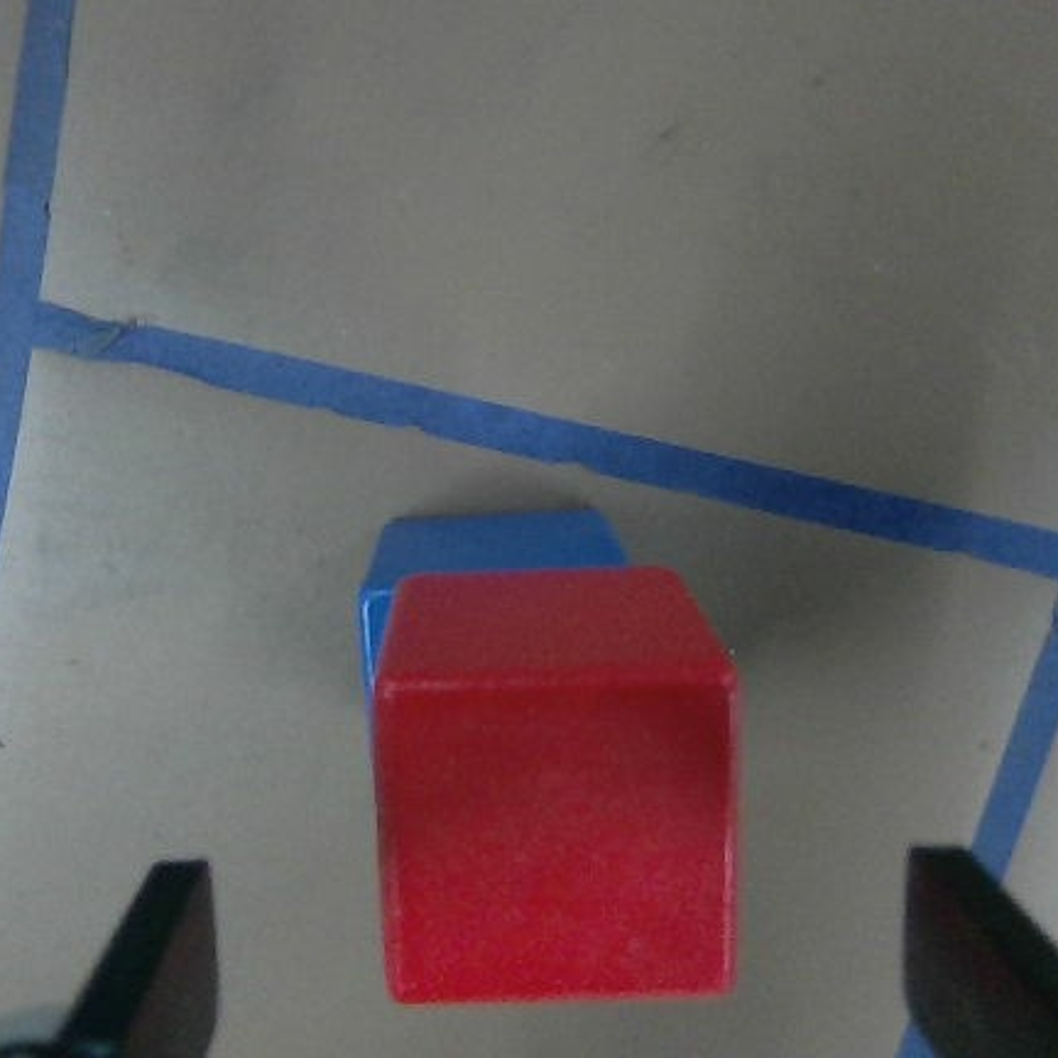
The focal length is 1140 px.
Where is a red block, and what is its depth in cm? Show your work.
Position in the image: (552, 704)
Opposite edges: (378, 787), (736, 781)
Size in the image = √((736 - 378)² + (787 - 781)²) = 358 px
Physical size ≈ 4.7 cm
Depth = focal length · physical size / size in the image = 1140 · 4.7 / 358 = 15.0 cm
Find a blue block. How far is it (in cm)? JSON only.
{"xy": [530, 537], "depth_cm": 22.6}
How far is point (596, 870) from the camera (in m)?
0.151
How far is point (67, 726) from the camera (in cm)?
25.5
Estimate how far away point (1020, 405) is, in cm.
24.0
